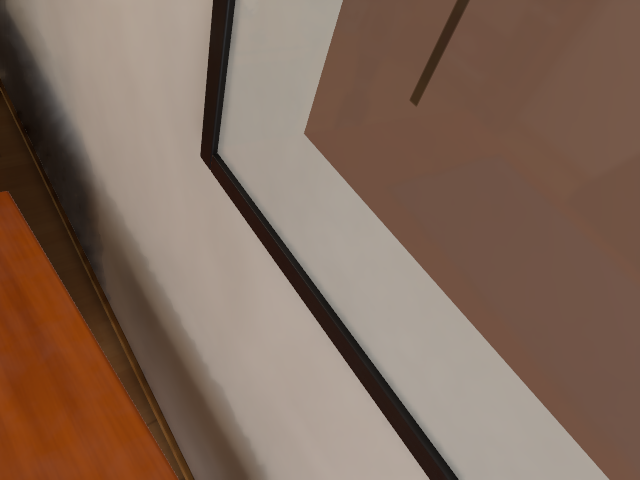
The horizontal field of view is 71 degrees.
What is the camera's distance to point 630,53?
147 mm

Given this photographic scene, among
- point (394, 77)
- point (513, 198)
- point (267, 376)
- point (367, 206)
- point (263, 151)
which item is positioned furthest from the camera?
point (267, 376)

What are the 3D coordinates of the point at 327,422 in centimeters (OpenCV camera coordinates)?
(0.8, 18.4, 45.4)

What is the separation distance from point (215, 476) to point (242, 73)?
37.47 inches

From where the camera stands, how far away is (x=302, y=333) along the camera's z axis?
435 millimetres

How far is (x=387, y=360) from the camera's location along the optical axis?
31.2 centimetres

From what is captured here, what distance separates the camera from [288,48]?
28.9 centimetres

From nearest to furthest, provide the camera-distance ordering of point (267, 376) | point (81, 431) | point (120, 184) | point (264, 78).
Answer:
1. point (264, 78)
2. point (267, 376)
3. point (81, 431)
4. point (120, 184)

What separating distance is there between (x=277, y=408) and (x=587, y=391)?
0.420 meters

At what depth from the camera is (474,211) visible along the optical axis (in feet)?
0.705

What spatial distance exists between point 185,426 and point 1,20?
1.365 m

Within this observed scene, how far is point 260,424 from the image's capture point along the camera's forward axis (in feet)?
2.065

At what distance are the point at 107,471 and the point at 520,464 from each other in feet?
1.846

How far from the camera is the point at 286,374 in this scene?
49.9 cm

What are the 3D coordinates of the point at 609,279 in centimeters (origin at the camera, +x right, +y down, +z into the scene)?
(11.3, 1.5, 17.5)

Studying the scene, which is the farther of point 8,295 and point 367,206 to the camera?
point 8,295

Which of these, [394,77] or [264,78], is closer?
[394,77]

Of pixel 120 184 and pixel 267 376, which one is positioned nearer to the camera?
pixel 267 376

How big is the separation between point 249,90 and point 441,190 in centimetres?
18.6

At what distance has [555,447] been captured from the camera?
0.727 ft

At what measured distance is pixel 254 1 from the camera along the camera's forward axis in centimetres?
30.2

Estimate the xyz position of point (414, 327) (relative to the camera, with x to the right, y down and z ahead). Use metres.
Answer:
(0.058, 0.054, 0.278)

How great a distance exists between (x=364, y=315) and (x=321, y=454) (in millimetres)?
254
